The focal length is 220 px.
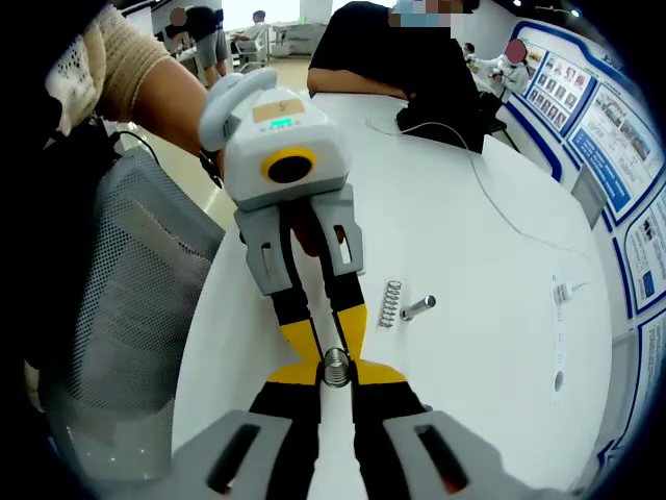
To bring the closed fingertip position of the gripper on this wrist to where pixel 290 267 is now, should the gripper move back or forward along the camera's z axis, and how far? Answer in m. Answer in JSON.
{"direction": "forward", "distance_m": 0.023}

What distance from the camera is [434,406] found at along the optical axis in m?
0.188

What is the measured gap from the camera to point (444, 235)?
0.289 m

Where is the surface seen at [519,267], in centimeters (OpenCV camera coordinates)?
(31.6, 1.7, 28.4)

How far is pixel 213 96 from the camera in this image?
0.083 meters

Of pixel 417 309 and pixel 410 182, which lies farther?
pixel 410 182

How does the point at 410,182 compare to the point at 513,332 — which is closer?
the point at 513,332

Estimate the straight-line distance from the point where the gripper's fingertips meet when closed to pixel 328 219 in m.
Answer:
0.091

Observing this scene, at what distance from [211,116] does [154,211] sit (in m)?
0.165

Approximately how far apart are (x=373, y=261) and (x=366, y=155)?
202 millimetres

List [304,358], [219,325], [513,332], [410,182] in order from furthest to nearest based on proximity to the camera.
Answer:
[410,182]
[513,332]
[219,325]
[304,358]

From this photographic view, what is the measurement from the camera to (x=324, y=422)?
0.175 meters

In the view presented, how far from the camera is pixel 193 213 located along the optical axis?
0.213 metres

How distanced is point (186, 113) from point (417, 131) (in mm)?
427

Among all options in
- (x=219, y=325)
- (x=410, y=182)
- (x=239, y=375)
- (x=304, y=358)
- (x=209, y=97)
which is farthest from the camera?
(x=410, y=182)

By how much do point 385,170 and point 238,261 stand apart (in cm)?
26.3

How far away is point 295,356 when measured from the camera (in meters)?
0.203

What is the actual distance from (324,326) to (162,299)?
19.7 centimetres

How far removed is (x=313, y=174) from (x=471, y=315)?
0.835 feet

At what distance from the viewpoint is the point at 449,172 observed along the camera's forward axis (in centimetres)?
36.0

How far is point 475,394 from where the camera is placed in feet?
0.636

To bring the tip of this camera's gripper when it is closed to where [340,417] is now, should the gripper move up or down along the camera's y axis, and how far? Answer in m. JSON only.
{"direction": "down", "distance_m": 0.099}

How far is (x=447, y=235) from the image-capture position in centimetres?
29.0

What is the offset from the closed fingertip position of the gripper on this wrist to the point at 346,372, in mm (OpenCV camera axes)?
(1, 2, -15)

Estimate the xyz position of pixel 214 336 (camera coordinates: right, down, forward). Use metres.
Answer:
(-0.133, 0.087, 0.202)

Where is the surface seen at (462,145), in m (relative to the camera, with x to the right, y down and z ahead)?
(0.297, -0.266, 0.411)

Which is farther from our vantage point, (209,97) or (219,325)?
(219,325)
